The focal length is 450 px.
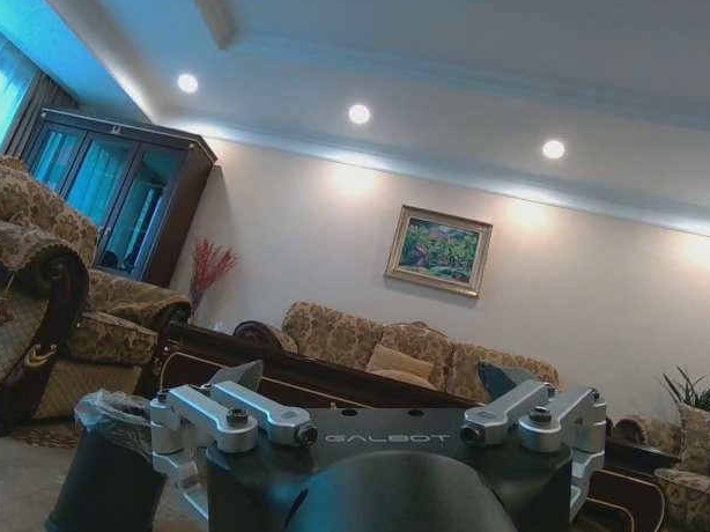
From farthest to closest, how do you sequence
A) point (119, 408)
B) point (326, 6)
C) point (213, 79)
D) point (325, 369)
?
point (213, 79) → point (326, 6) → point (325, 369) → point (119, 408)

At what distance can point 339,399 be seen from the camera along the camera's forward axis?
1513mm

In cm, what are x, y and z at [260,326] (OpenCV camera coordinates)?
(-59.0, 38.2, 283.8)

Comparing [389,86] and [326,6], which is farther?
[389,86]

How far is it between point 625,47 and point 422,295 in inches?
84.59

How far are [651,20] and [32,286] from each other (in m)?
3.14

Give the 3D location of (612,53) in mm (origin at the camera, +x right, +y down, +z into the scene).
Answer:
(1532, -1265, 2686)

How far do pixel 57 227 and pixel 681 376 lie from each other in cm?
430.0

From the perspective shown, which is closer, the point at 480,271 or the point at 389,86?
the point at 389,86

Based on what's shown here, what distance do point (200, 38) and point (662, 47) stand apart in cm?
301.7

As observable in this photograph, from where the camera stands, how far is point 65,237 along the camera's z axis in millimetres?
2261

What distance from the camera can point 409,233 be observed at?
3914mm

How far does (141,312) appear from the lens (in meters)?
2.24

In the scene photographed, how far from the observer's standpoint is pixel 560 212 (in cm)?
389.0

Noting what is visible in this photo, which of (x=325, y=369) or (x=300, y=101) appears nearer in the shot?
(x=325, y=369)

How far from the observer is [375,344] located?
3.39 metres

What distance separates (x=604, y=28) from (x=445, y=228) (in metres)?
1.81

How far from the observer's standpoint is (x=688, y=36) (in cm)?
245.3

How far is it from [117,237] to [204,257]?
0.73 m

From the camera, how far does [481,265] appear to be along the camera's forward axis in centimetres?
379.0

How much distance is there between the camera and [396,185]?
405.8 cm

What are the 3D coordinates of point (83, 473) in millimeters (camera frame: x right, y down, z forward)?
(-605, 464, 994)

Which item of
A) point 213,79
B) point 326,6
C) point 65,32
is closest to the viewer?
point 326,6
